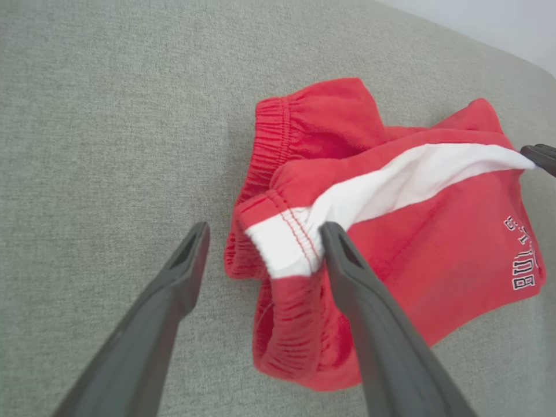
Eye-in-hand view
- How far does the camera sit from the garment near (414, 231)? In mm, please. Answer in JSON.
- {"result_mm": 165}
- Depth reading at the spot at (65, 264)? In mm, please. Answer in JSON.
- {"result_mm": 120}
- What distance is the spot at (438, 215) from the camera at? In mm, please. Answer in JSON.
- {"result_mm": 170}
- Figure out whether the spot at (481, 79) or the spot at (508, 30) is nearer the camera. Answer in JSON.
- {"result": "spot at (481, 79)"}
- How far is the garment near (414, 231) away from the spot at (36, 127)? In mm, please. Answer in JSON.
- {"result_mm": 207}
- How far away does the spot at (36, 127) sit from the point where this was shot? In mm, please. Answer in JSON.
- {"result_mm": 129}
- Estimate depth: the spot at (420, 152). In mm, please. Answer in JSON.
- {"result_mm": 158}
